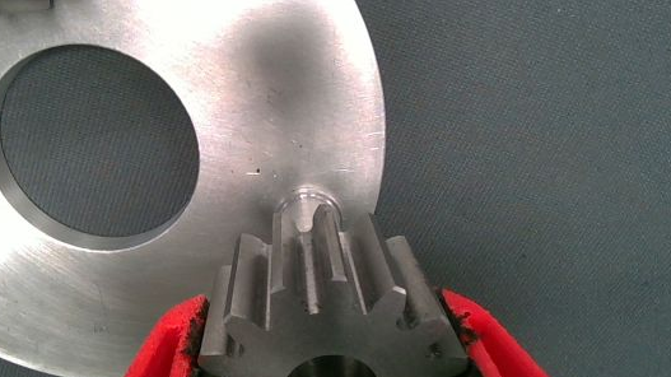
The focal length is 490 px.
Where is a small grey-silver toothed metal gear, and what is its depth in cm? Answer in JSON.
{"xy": [330, 344], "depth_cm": 7.4}
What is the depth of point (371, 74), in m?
0.104
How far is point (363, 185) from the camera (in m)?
0.113
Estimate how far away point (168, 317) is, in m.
0.081
